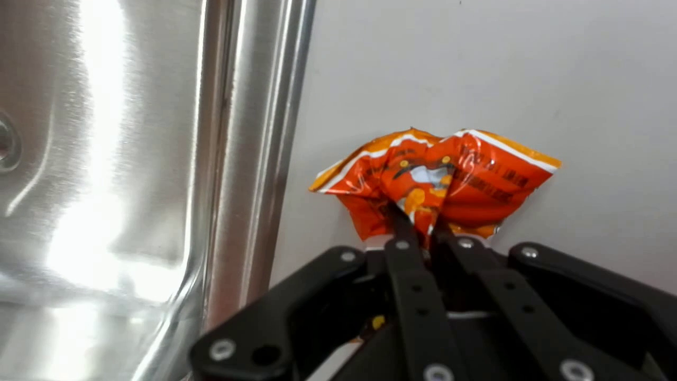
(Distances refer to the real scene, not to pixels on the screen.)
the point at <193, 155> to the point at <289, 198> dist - 124 mm
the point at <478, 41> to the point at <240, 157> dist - 126 mm
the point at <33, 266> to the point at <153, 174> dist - 136 mm
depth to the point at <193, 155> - 290 mm
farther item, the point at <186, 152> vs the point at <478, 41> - The point at <186, 152>
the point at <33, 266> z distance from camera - 322 mm
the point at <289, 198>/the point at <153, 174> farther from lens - The point at <153, 174>
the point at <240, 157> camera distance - 195 mm
